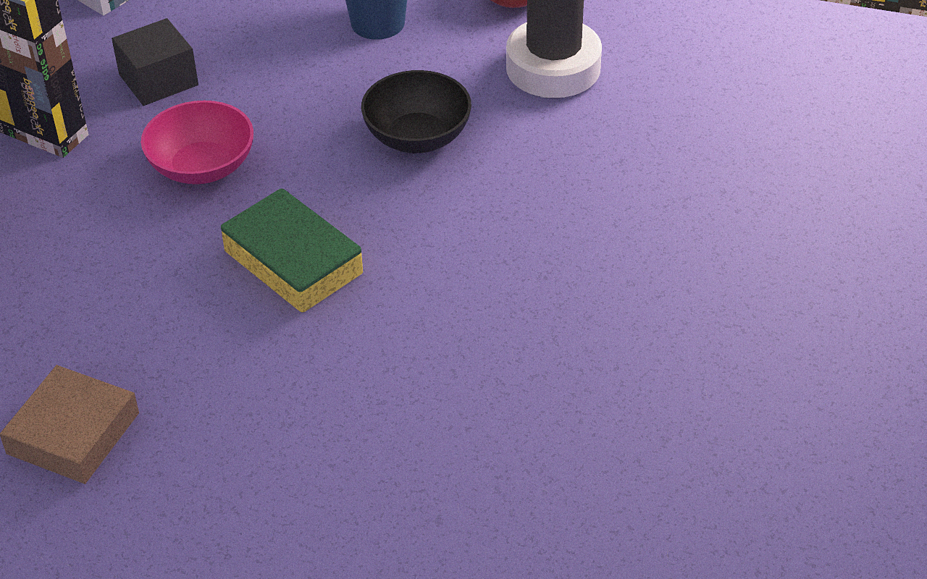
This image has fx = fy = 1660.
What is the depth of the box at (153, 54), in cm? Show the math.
True span ≈ 7.3 cm
Endpoints: (143, 27), (168, 96)
Span in pixels = √((168 − 143)² + (96 − 27)²) = 73 px
Distance = focal length × true span ÷ span in pixels = 1660 × 7.3 ÷ 73 = 166.0 cm
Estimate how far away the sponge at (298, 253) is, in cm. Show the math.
True span ≈ 11.6 cm
Endpoints: (245, 210), (341, 288)
Span in pixels = √((341 − 245)² + (288 − 210)²) = 124 px
Distance = focal length × true span ÷ span in pixels = 1660 × 11.6 ÷ 124 = 155.3 cm
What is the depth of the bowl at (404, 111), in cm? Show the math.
True span ≈ 10.3 cm
Endpoints: (362, 111), (469, 111)
Span in pixels = 469 − 362 = 107 px
Distance = focal length × true span ÷ span in pixels = 1660 × 10.3 ÷ 107 = 159.8 cm
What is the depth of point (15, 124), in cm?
159.1
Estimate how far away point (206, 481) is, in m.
1.316
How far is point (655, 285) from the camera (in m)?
1.460
